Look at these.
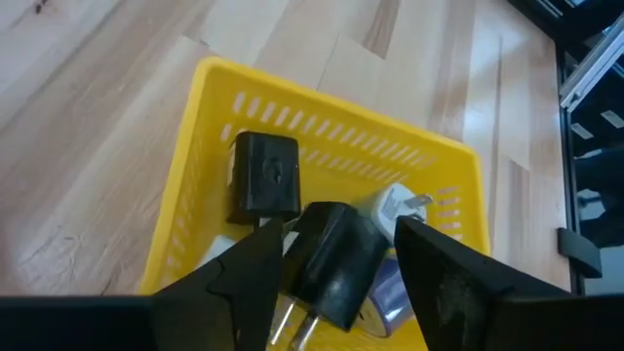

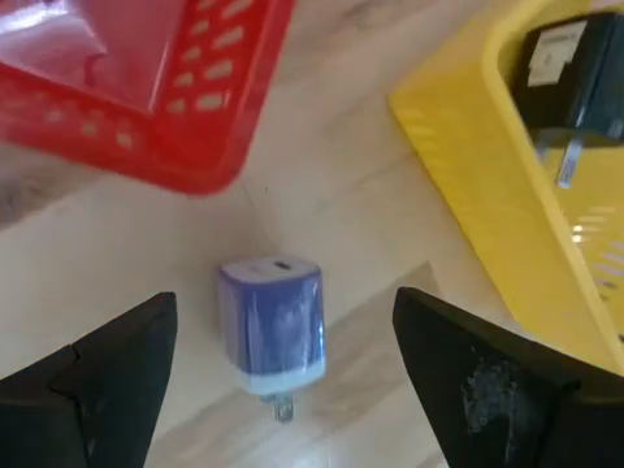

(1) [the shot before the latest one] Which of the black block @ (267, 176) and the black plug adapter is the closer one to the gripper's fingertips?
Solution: black plug adapter
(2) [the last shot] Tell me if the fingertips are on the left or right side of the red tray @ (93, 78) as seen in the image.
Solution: right
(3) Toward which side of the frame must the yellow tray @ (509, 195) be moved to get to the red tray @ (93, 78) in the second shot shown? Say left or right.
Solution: left
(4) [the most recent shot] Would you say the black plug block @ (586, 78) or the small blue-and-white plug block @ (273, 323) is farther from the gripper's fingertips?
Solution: black plug block
